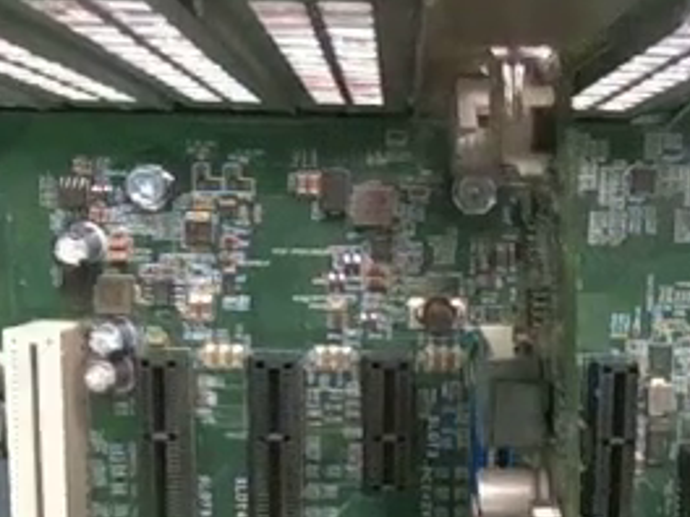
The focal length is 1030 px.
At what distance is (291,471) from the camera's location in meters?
0.19

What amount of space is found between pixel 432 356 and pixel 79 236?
0.07m

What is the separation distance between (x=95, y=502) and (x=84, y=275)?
0.04 meters

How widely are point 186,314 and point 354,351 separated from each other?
0.03 meters

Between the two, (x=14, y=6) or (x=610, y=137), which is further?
(x=610, y=137)

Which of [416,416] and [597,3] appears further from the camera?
[416,416]

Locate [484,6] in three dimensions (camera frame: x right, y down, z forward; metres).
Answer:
(0.013, -0.023, 0.098)

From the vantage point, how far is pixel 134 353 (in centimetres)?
19.2

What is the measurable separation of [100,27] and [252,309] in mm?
88

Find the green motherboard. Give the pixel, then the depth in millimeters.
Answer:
[252,267], 192 millimeters

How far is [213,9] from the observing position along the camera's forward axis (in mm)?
100

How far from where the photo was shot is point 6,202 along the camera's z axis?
0.19 m

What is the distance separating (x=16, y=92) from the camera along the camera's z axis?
0.17m

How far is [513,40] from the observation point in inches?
4.47

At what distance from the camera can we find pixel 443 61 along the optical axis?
13.0cm

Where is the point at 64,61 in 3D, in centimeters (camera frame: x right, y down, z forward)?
(-3.5, -2.4, 13.5)

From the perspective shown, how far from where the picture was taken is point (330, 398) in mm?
192
